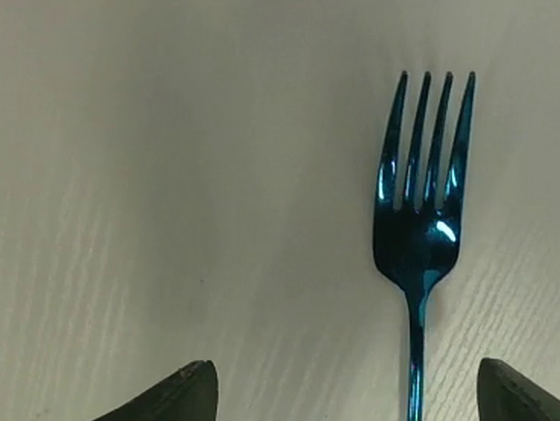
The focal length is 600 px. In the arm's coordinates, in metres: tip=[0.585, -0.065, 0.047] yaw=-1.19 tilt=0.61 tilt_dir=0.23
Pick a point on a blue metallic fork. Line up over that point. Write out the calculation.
Blue metallic fork: at (418, 315)
Where the gripper would land: (339, 349)
Error right in the image: about 0.022 m
Error up in the image: about 0.010 m
Image right, in the arm's axes = (cos(yaw), sin(yaw)) = (cos(-1.19), sin(-1.19)) = (0.372, -0.928)
Image up, in the arm's axes = (-sin(yaw), cos(yaw)) = (0.928, 0.372)
Move = error right * image right + error up * image up = 0.022 * (0.372, -0.928) + 0.010 * (0.928, 0.372) = (0.017, -0.017) m
Goal = tip + move = (0.585, -0.065) + (0.017, -0.017) = (0.602, -0.082) m
Length of the move = sqrt(0.017^2 + (-0.017)^2) = 0.024 m
Lined up before the move (within 0.02 m)? 0.024 >= 0.02, so no
